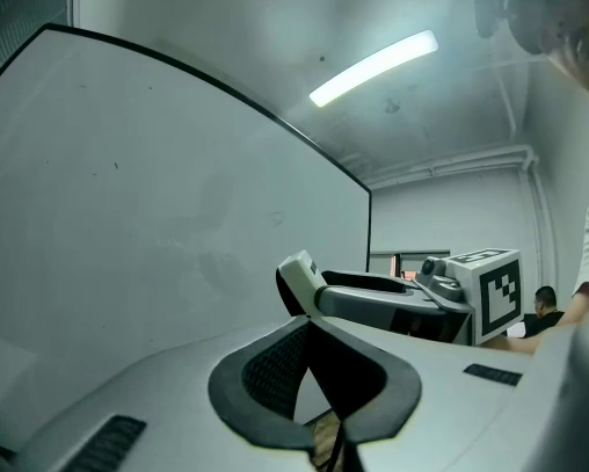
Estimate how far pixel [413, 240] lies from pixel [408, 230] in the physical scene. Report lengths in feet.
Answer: The 3D distance between pixel [408, 230] and pixel [413, 240] comes to 0.6 ft.
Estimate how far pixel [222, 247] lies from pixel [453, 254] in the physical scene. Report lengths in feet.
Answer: The 3D distance between pixel [453, 254] and pixel [222, 247] comes to 8.7 ft.
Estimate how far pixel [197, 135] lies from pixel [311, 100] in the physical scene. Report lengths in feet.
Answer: The 3D distance between pixel [311, 100] and pixel [197, 135] comes to 8.8 ft.
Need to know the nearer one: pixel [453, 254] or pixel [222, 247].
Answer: When pixel [453, 254] and pixel [222, 247] are compared by distance to the camera, the closer is pixel [222, 247].
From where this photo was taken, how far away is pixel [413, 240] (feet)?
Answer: The estimated depth of pixel [413, 240] from the camera is 7.3 ft.
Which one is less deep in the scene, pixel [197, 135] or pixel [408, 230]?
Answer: When pixel [197, 135] and pixel [408, 230] are compared by distance to the camera, the closer is pixel [197, 135].
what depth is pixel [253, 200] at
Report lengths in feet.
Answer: Seen from the camera, pixel [253, 200] lies at a depth of 1.2 ft.
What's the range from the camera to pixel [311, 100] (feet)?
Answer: Looking through the camera, pixel [311, 100] is about 7.2 ft away.
